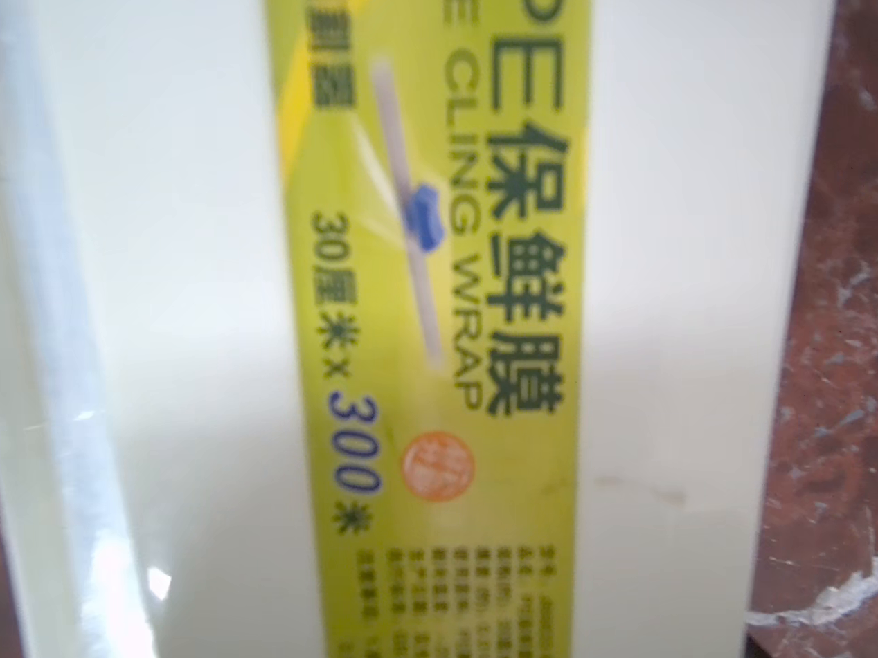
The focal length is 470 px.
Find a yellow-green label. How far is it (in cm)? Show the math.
Position in the image: (428, 400)
Endpoints: (302, 364), (579, 364)
Size in pixels = 579 - 302 = 277 px
Actual size ≈ 3.3 cm
Depth = focal length · actual size / size in pixels = 470 · 3.3 / 277 = 5.6 cm
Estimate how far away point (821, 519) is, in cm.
19.1
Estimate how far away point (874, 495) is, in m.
0.188
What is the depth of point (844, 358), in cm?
18.3
